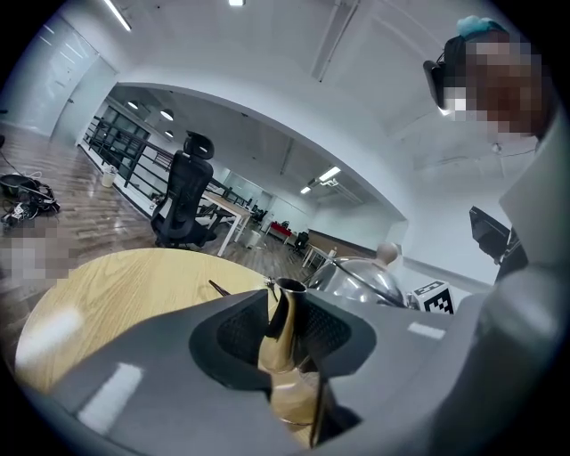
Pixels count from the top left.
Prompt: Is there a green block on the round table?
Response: No

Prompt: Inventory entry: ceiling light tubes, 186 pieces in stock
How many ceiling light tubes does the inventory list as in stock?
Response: The inventory lists 186 pieces in stock.

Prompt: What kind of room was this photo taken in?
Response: An open office space

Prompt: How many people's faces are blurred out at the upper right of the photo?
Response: One

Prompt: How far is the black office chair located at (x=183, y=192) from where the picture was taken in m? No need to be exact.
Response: 0.9 meters

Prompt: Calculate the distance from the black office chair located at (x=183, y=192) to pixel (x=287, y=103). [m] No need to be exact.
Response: 2.0 meters

